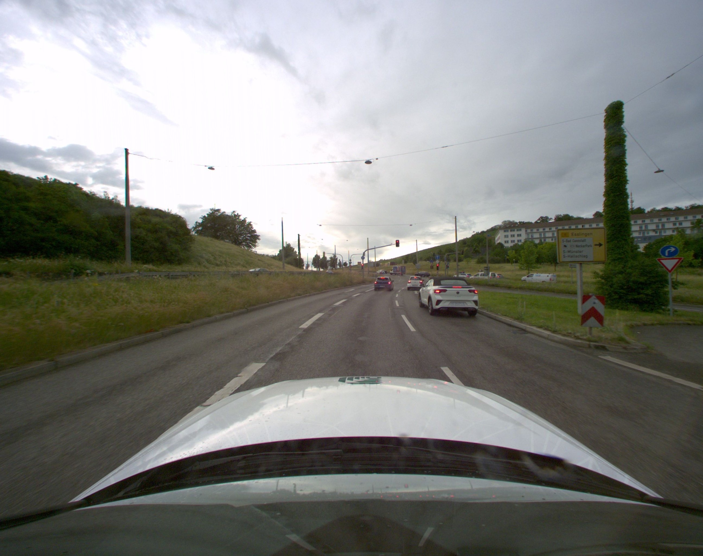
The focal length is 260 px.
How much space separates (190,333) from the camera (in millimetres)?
7004

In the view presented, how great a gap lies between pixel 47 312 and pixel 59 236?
71.7ft

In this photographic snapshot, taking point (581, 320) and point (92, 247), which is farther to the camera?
point (92, 247)

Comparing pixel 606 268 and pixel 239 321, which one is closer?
pixel 239 321

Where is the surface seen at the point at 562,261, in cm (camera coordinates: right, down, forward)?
(1026, -74, 1312)

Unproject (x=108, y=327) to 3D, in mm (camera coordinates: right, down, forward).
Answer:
(-5535, 1127, 5863)

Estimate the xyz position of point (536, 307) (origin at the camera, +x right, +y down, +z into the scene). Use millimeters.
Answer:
(7959, 1363, 11616)

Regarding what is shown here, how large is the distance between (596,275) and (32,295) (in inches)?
958

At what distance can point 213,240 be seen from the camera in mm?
52260

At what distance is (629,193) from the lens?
1500 centimetres

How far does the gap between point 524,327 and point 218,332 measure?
28.2 feet

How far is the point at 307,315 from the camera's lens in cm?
1001

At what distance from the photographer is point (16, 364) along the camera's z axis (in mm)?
4154

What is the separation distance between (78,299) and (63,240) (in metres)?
20.5

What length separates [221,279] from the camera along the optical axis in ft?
50.4

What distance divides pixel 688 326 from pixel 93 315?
64.1ft

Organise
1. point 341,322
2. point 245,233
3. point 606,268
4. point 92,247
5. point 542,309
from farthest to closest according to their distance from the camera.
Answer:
point 245,233, point 92,247, point 606,268, point 542,309, point 341,322

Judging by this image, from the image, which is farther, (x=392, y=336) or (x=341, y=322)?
(x=341, y=322)

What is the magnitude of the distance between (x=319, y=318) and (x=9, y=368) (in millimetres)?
6725

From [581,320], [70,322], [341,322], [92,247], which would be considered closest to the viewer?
[70,322]

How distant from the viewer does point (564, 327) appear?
266 inches

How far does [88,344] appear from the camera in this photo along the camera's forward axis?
5.27 m

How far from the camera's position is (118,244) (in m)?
23.9
